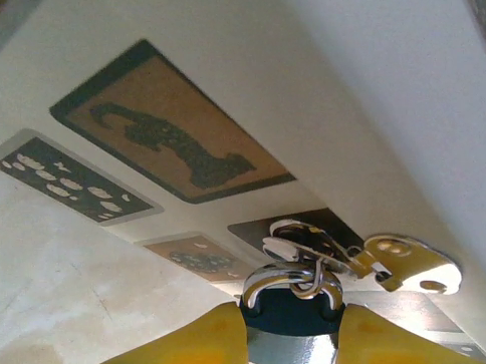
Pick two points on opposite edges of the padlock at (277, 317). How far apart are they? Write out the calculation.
Real size ≈ 2.1 cm
Edge pixels: (243, 317), (340, 317)
Size in the image = 340 - 243 = 97 px
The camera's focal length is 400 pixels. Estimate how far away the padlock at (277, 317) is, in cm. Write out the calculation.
Depth = focal length × real size / size in the image = 400 × 2.1 / 97 = 8.7 cm
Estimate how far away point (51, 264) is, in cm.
10.6
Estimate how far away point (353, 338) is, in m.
0.076
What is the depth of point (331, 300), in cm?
8.8
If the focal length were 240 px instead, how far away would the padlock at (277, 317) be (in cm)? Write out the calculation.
Depth = focal length × real size / size in the image = 240 × 2.1 / 97 = 5.2 cm
